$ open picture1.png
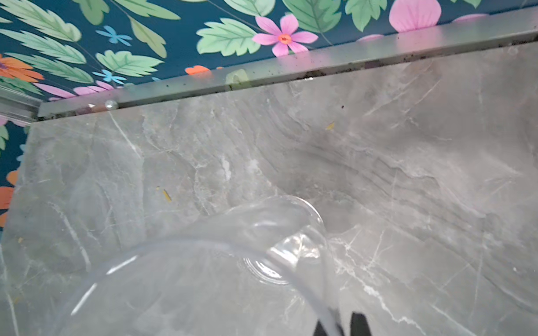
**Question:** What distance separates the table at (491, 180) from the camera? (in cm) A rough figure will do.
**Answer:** Around 17 cm.

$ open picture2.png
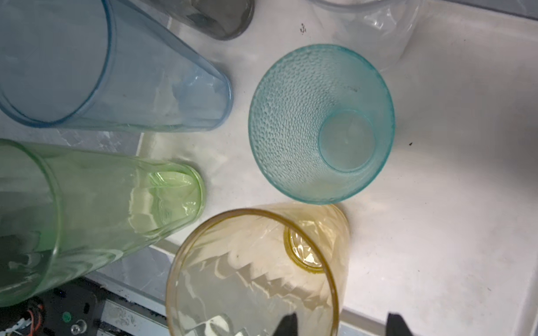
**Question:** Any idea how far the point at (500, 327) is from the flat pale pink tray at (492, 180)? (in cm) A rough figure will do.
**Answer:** Around 12 cm.

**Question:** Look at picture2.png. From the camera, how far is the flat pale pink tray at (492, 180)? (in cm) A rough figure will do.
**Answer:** Around 21 cm.

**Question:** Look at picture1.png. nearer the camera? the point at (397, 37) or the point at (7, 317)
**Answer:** The point at (397, 37).

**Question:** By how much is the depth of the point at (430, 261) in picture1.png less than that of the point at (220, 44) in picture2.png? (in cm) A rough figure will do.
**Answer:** 12 cm.

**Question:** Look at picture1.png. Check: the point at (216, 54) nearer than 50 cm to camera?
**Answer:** Yes.

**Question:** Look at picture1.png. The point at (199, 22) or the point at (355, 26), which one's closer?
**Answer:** The point at (355, 26).

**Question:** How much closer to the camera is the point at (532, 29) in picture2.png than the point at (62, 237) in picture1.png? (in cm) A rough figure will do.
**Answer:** 23 cm.

